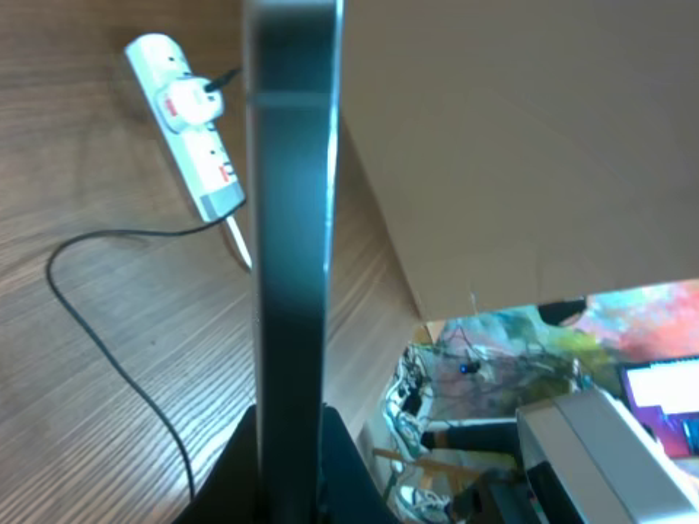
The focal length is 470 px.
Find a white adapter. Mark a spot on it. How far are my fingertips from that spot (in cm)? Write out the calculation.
Where the fingertips would meet: pixel (289, 430), depth ≈ 9.5 cm
White adapter: pixel (184, 104), depth ≈ 47.0 cm
Ahead = object depth - fingertip depth = 47.0 - 9.5 = 37.5 cm
Right of the fingertips ≈ -10.9 cm
Down from the fingertips ≈ -19.3 cm
Straight-line distance = √(ahead² + right² + down²) = √(37.5² + (-10.9)² + (-19.3)²) = 43.6 cm
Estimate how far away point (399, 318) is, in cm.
86.4
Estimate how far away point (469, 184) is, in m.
0.781
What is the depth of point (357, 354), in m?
0.728
